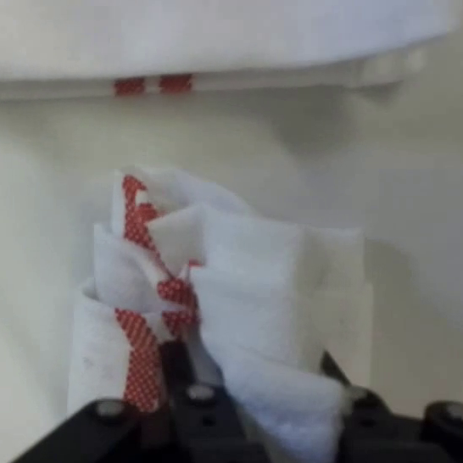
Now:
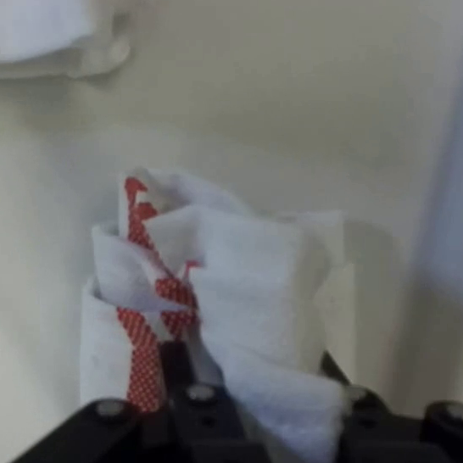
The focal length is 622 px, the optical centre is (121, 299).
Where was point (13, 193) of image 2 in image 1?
[264, 216]
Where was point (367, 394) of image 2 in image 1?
on the gripper
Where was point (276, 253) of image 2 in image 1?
moved
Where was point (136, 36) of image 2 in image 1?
[424, 50]
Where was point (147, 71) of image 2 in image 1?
[434, 88]
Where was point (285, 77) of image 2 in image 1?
out of view
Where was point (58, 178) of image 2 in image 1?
[317, 201]
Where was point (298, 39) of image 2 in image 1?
out of view
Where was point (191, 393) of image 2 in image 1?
on the gripper
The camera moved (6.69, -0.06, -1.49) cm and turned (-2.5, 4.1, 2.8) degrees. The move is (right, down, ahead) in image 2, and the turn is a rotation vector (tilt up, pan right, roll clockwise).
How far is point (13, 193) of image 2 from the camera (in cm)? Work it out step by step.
In image 1: (264, 216)
Lens distortion: small
Without the rotation = (264, 216) rotated by (2.5, -4.1, -2.8) degrees = (214, 184)
Disparity in x = 214 - 13 = 201 px
Pixels from centre = 214 - 121 = 93 px
Depth = (focal length * move right - pixels from centre * move ahead) / disparity = (622 * 6.69 - 93 * (-1.49)) / 201 = (4161.18 - (-138.57)) / 201 = 4299.75 / 201 = 21.4 cm
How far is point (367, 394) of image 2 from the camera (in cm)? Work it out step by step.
In image 1: it moves with the camera, so can't triangulate
Depth: about 13.1 cm
